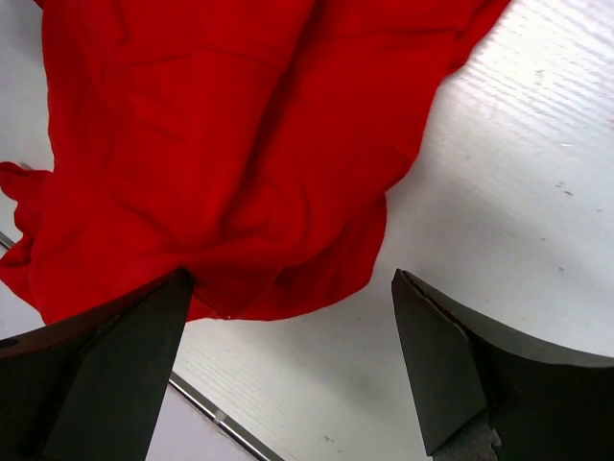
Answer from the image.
Could you estimate how far pixel column 469, row 324 is from the camera? Use a full sentence. -> Pixel column 469, row 324 appears at a camera distance of 9 cm.
Could you check which is nearer to the camera, pixel column 48, row 60 or pixel column 10, row 172? Use a full sentence. -> From the camera's viewpoint, the closer of pixel column 48, row 60 and pixel column 10, row 172 is pixel column 48, row 60.
Camera-to-pixel column 263, row 254 range? Tell me briefly. -> The depth at pixel column 263, row 254 is 14 cm.
